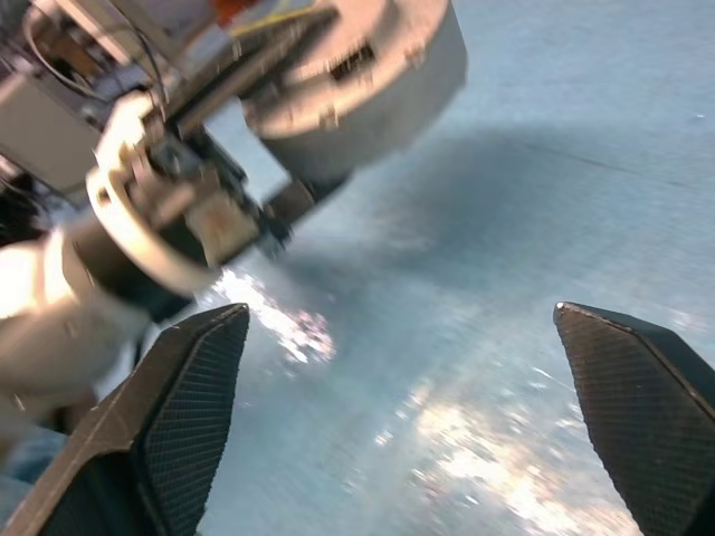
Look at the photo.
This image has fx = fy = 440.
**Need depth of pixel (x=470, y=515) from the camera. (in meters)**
0.15 m.

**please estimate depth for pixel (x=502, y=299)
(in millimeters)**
193 mm.

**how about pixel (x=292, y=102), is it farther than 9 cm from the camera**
Yes.

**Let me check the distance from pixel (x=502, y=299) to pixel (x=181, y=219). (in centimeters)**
13 cm.

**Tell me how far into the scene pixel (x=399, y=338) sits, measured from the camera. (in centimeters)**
21 cm.

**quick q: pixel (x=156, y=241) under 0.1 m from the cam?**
No.

